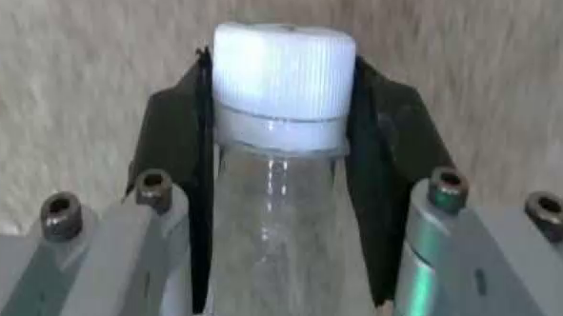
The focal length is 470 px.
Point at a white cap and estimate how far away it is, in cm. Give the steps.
Location: (282, 76)
Endpoints: (212, 82), (350, 94)
Apparent span = sqrt((350 - 212)^2 + (94 - 82)^2) = 139 px
Real span ≈ 3.4 cm
Depth = focal length * real span / apparent span = 470 * 3.4 / 139 = 11.5 cm
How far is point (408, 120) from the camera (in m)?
0.10
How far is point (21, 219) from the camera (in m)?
0.16
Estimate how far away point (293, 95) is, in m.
0.11
